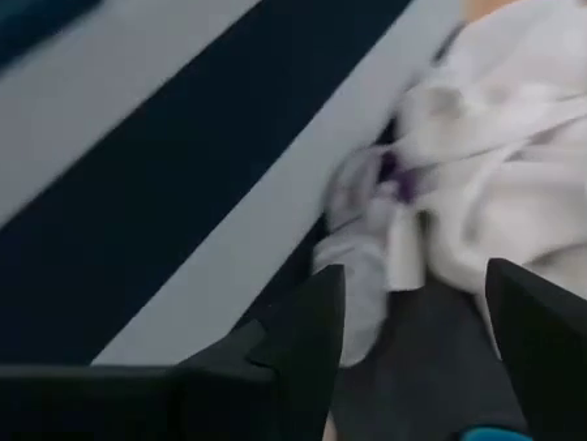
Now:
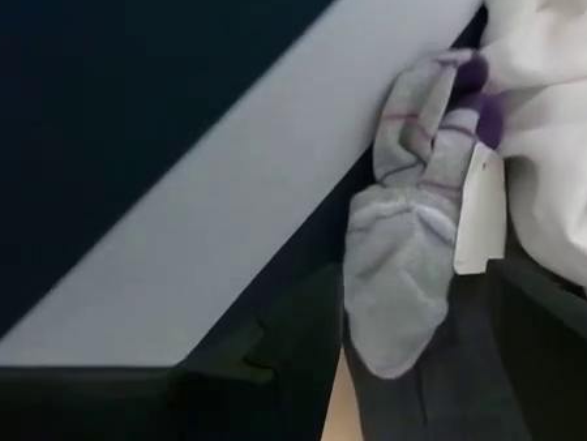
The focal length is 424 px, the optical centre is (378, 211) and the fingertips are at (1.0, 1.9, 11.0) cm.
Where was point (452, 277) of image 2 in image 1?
[388, 292]
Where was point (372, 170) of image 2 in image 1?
[327, 227]
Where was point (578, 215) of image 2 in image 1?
[458, 244]
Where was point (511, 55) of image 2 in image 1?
[414, 146]
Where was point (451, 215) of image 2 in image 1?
[381, 251]
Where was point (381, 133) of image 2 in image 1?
[333, 201]
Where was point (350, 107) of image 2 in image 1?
[313, 185]
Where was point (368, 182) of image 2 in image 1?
[325, 234]
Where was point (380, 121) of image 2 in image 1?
[332, 193]
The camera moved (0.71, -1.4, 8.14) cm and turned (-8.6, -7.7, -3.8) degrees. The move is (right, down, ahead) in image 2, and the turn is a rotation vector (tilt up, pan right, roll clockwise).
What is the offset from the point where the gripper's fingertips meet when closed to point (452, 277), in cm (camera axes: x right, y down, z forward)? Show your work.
In image 1: (388, 292)
Lens distortion: small
Without the rotation = (388, 292) rotated by (8.6, 7.7, 3.8) degrees = (442, 230)
Shift in y = 230 - 277 = -47 px
Pixels from centre = 230 - 211 = 19 px
Depth = (focal length · move down - pixels from centre · move ahead) / shift = (424 · (-1.4) - 19 · 8.14) / (-47) = (-593.6 - 154.66) / (-47) = -748.26 / (-47) = 15.9 cm
Right of the camera = (x - centre x) · depth / focal length = (452 - 378) · 15.9 / 424 = 2.8 cm
Down from the camera = (y - centre y) · depth / focal length = (277 - 211) · 15.9 / 424 = 2.5 cm
From the fingertips = (right, down, depth) - fingertips = (2.8, 2.5, 15.9) - (1.0, 1.9, 11.0) = (1.8, 0.6, 4.9) cm
Between the fingers? no
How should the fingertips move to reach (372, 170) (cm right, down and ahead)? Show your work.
In image 1: (327, 227)
Lens distortion: small
Without the rotation = (327, 227) rotated by (8.6, 7.7, 3.8) degrees = (385, 162)
Shift in x = 385 - 372 = 13 px
Pixels from centre = 385 - 378 = 7 px
Depth = (focal length · move right - pixels from centre · move ahead) / shift = (424 · 0.71 - 7 · 8.14) / 13 = (301.04 - 56.98) / 13 = 244.06 / 13 = 18.8 cm
Right of the camera = (x - centre x) · depth / focal length = (372 - 378) · 18.8 / 424 = -0.3 cm
Down from the camera = (y - centre y) · depth / focal length = (170 - 211) · 18.8 / 424 = -1.8 cm
From the fingertips = (right, down, depth) - fingertips = (-0.3, -1.8, 18.8) - (1.0, 1.9, 11.0) = (-1.3, -3.7, 7.8) cm
Between the fingers? no
